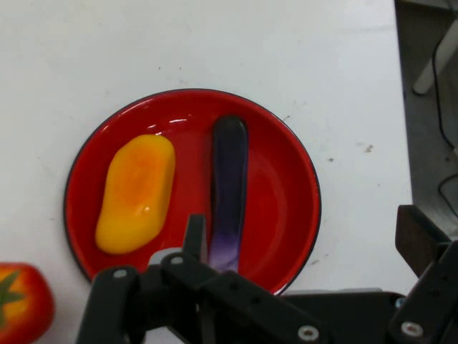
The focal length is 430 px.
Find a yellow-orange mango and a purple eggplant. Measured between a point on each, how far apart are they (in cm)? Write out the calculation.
Yellow-orange mango: at (137, 194), depth: about 39.3 cm
Purple eggplant: at (227, 194), depth: about 41.6 cm
Offset in the image plane: about 8.2 cm
Depth offset = 41.6 - 39.3 = 2.3 cm
Distance = sqrt(offset in the image plane^2 + depth offset^2) = sqrt(8.2^2 + 2.3^2) = 8.5 cm
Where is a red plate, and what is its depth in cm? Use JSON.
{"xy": [286, 180], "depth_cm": 45.8}
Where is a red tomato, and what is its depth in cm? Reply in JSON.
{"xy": [21, 302], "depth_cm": 33.9}
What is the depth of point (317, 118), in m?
0.51
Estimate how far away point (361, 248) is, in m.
0.44
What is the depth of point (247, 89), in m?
0.52
